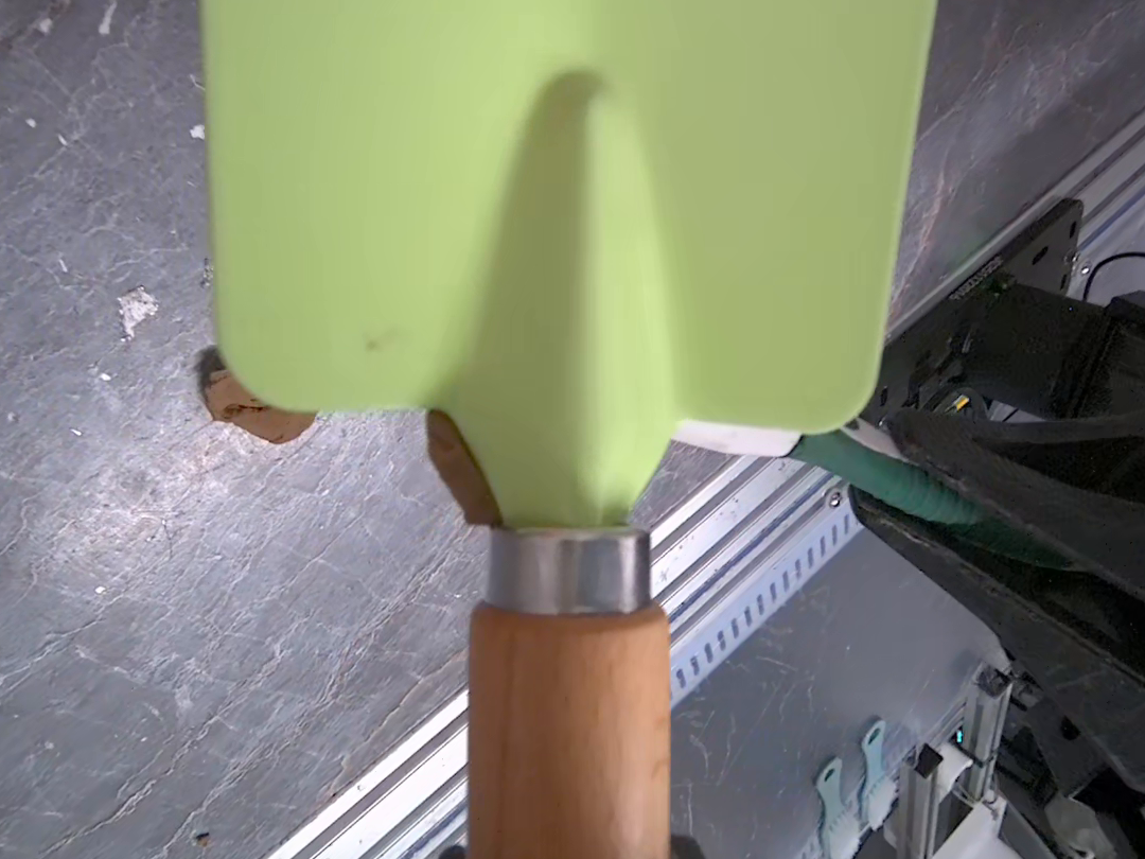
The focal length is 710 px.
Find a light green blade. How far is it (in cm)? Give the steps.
Location: (565, 101)
Edges: (211, 202), (900, 202)
Apparent span = 900 - 211 = 689 px
True span ≈ 6.9 cm
Depth = focal length · true span / apparent span = 710 · 6.9 / 689 = 7.1 cm
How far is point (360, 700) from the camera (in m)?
0.280
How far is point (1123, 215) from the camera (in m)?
0.492
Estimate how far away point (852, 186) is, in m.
0.076
